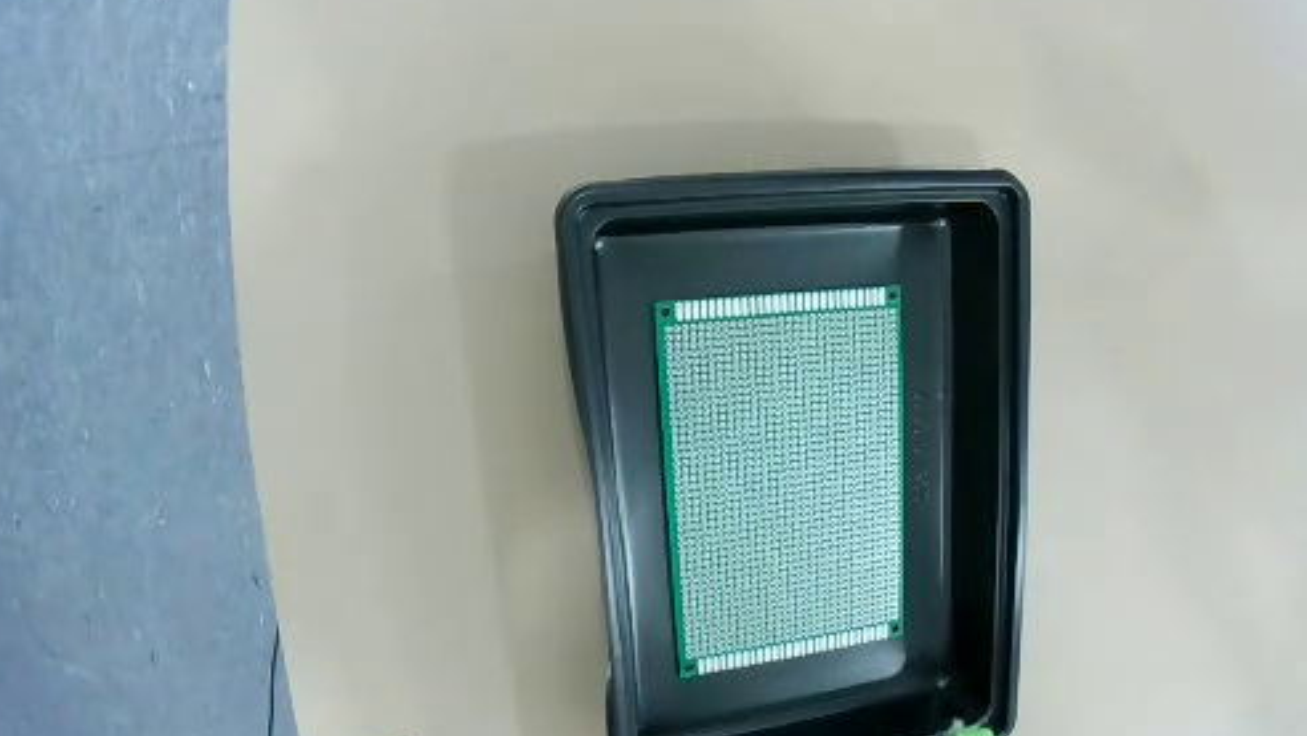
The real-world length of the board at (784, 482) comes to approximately 11.8 cm.
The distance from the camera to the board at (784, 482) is 29.6 cm.
